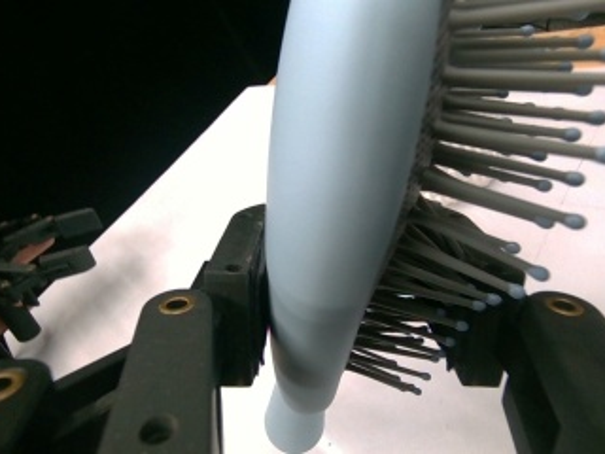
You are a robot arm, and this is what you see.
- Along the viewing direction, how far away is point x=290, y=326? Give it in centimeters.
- About 7.3 cm
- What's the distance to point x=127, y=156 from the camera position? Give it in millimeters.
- About 1142 mm
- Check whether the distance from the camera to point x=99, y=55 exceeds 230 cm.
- Nope
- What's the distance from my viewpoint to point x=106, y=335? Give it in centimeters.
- About 41.1 cm
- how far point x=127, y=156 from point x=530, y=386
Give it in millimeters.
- About 1214 mm
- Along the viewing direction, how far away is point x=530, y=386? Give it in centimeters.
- About 6.6 cm
